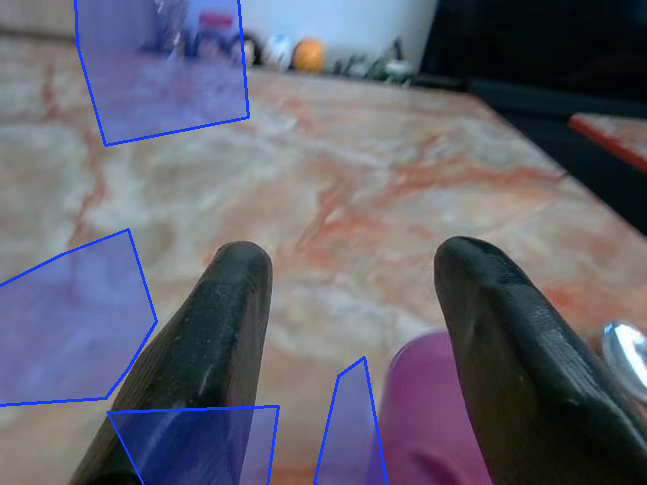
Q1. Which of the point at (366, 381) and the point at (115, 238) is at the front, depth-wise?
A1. the point at (366, 381)

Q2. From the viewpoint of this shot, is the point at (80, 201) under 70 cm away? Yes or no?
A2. yes

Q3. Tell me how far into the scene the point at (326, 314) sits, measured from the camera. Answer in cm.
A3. 28.7 cm

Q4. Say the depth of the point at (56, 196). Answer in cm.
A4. 35.6 cm

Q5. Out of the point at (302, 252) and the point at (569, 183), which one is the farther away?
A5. the point at (569, 183)

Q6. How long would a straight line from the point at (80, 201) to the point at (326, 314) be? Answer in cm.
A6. 24.0 cm

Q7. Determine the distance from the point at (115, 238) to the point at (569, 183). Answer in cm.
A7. 55.1 cm

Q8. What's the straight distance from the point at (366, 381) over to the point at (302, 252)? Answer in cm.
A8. 12.9 cm

